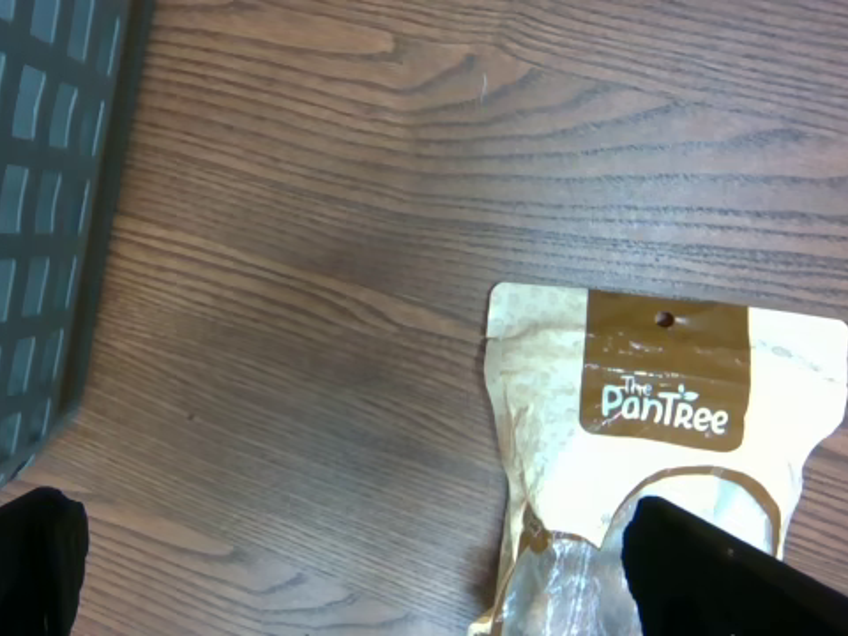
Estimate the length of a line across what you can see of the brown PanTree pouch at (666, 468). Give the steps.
Actual size: about 13.2 cm
Edge pixels: (502, 459), (802, 476)
Size in pixels = sqrt((802 - 502)^2 + (476 - 459)^2) = 300 px
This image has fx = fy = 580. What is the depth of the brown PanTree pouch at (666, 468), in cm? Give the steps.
Depth = focal length * actual size / size in pixels = 580 * 13.2 / 300 = 25.5 cm
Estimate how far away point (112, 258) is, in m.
0.32
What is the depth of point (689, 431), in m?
0.24
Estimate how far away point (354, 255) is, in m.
0.29
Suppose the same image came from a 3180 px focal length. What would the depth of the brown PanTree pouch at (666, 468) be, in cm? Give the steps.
Depth = focal length * actual size / size in pixels = 3180 * 13.2 / 300 = 139.9 cm
